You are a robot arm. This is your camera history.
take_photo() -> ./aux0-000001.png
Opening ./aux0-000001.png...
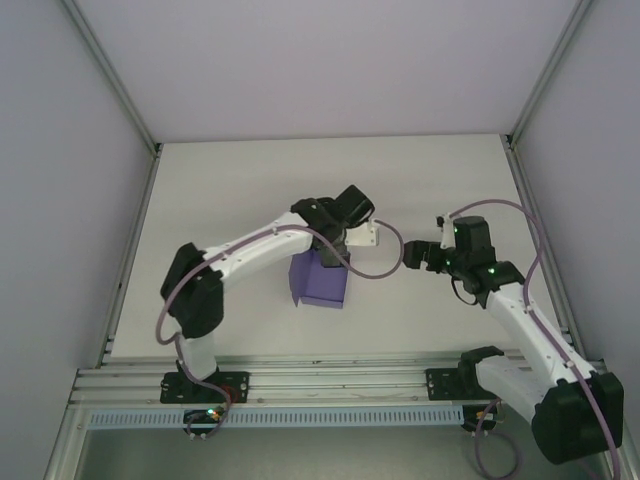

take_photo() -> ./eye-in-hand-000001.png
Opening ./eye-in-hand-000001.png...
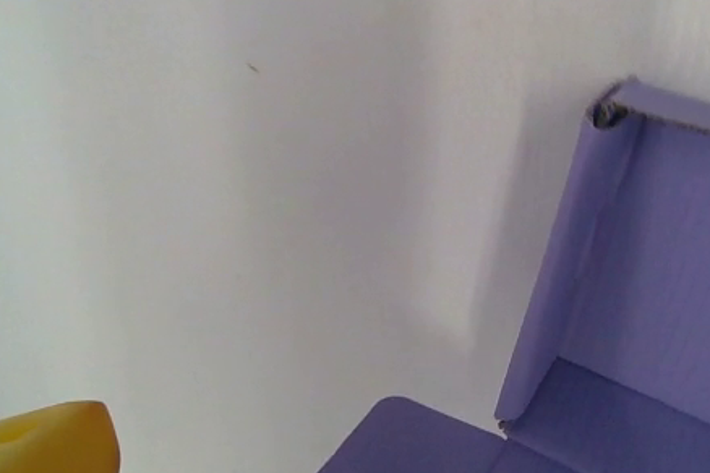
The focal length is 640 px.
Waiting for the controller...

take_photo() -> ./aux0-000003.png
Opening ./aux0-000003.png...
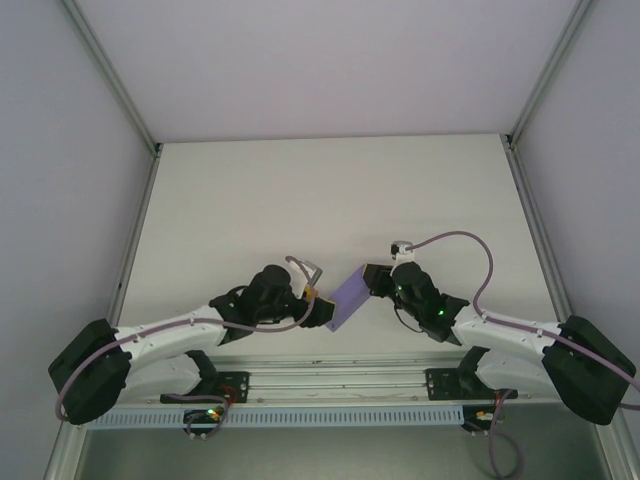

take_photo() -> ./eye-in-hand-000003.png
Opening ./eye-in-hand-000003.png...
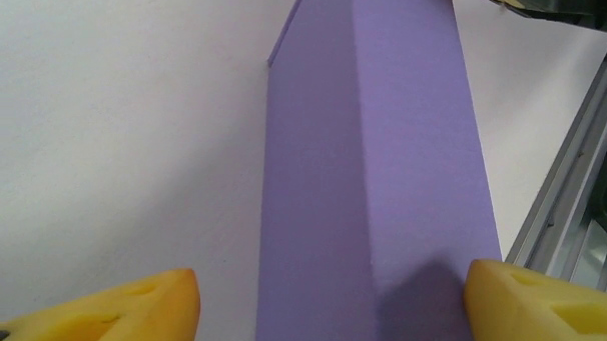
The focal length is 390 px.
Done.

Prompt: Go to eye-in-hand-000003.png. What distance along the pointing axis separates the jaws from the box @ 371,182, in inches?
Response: 0.7 inches

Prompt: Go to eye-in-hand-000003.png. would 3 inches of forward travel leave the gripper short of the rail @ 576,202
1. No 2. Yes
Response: 2

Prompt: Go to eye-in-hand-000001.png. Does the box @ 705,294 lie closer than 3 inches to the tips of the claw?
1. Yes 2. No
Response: 2

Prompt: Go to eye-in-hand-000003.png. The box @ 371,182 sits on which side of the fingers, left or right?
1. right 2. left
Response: 1

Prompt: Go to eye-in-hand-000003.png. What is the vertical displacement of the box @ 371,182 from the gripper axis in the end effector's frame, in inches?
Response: Up: 0.7 inches

